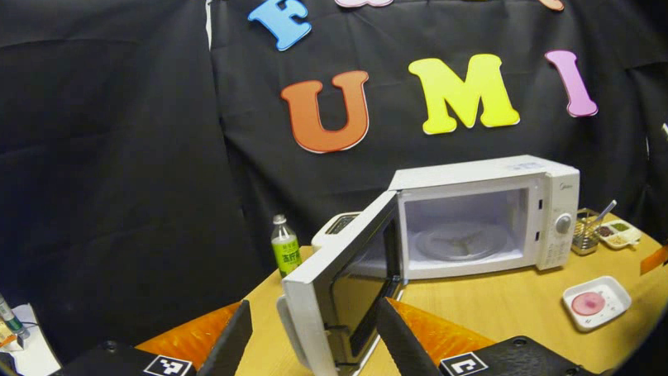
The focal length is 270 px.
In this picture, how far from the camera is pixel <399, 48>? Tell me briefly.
Approximately 75.1 centimetres.
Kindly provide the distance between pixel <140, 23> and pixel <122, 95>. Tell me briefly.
Somewhere around 35.8 centimetres.
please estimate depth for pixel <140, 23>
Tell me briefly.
Looks like 58.2 centimetres.
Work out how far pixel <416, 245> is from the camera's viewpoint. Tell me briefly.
Roughly 62.0 centimetres.
